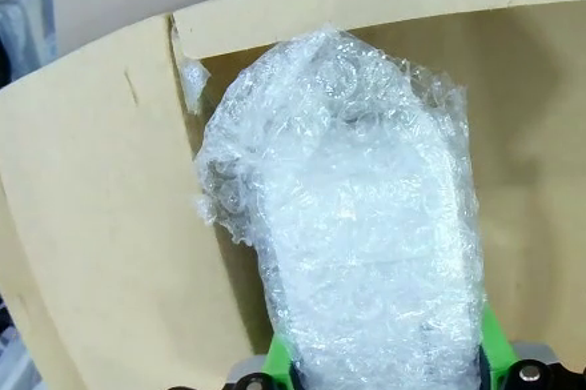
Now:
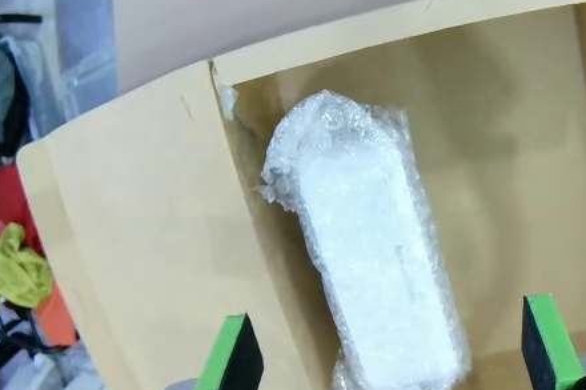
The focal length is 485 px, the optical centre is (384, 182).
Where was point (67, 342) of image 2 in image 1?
hidden
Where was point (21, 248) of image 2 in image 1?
hidden
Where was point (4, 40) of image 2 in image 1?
out of view
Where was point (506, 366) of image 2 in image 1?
out of view
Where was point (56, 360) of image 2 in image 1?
hidden
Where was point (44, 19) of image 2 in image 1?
out of view
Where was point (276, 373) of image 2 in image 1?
out of view
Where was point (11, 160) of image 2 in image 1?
out of view
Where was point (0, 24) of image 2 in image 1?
out of view
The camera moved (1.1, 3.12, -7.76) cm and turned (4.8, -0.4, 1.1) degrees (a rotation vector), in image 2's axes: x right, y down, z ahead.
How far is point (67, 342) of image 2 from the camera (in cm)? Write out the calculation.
In image 1: hidden, so can't triangulate
Estimated depth ≈ 120.9 cm
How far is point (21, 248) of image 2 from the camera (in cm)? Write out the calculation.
In image 1: hidden, so can't triangulate
Estimated depth ≈ 106.6 cm
